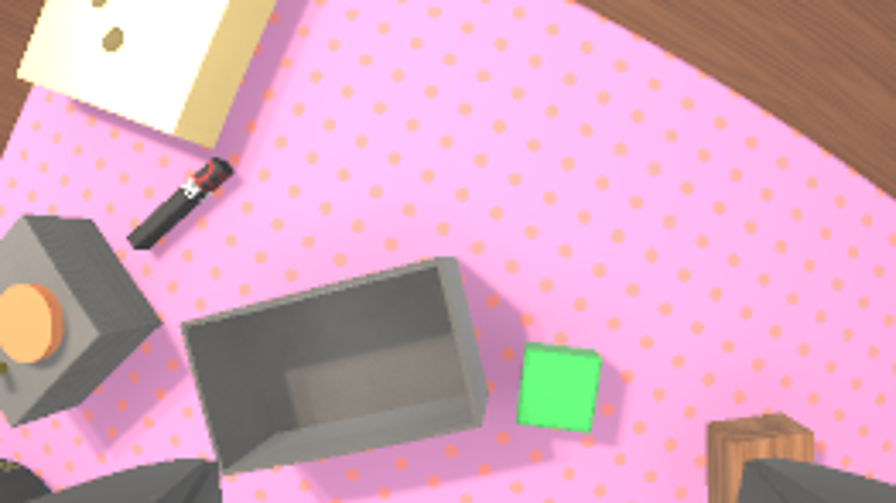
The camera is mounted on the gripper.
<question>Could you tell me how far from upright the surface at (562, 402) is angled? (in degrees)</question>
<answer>90°</answer>
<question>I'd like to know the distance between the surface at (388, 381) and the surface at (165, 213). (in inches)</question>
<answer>4.4 inches</answer>
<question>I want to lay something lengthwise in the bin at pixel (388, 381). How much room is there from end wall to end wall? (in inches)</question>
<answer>3.4 inches</answer>
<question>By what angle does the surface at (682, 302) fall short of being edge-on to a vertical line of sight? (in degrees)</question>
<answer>90°</answer>
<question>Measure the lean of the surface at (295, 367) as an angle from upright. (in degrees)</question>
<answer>90°</answer>
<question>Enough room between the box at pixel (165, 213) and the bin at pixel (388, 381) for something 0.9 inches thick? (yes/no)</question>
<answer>Yes</answer>
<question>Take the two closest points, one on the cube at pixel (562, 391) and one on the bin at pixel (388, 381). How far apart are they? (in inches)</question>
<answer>0.4 inches</answer>
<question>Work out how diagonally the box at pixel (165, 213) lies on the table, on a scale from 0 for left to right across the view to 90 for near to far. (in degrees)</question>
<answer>37°</answer>
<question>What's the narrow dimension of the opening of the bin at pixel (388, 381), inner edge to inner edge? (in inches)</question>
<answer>2.0 inches</answer>
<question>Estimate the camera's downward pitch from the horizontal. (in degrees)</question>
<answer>84°</answer>
